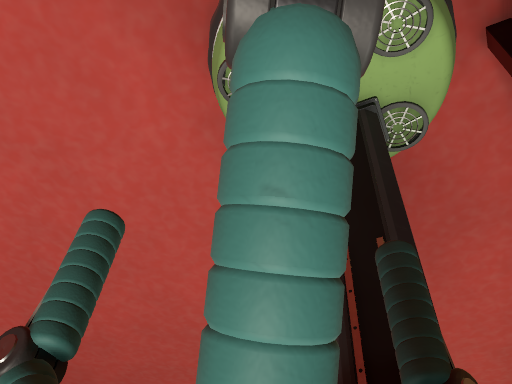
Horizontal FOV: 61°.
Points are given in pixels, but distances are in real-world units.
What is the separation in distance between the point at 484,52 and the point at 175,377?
2254 millimetres

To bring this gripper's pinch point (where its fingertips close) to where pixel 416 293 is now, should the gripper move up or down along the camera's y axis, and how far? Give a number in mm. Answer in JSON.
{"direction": "down", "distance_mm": 37}

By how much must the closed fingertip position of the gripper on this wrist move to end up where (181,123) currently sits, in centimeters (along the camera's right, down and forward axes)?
(-22.9, -20.3, 118.8)

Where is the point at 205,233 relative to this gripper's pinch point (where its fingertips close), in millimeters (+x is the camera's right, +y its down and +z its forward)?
(-194, 165, 1519)

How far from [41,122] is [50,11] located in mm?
368

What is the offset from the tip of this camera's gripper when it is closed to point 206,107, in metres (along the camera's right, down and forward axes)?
(-0.148, -0.243, 1.145)

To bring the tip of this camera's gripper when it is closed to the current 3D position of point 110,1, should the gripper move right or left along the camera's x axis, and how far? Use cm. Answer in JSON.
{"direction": "left", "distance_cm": 36.7}

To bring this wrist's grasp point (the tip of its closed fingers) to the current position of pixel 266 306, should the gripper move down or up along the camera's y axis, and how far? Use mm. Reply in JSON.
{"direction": "down", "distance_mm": 17}

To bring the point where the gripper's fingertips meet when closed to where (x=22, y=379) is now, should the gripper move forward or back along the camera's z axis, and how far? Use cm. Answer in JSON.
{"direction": "back", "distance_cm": 3.0}

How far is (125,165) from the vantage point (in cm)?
144.2

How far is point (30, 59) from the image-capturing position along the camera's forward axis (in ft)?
3.942

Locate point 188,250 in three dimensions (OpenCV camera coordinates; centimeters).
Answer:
(-26.9, 23.3, 172.3)

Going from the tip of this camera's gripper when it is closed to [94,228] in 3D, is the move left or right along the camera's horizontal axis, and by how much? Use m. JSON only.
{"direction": "left", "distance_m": 0.052}

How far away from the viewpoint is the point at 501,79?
1.169 m

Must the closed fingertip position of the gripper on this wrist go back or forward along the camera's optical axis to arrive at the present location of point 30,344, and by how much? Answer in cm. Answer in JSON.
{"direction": "back", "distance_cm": 2.2}

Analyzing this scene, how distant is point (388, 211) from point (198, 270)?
47.93 inches

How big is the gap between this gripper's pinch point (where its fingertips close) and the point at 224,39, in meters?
0.082

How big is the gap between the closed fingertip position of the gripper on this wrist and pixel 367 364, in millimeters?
502

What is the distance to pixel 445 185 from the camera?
4.688ft

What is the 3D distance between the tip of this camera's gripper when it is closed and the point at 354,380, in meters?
0.498
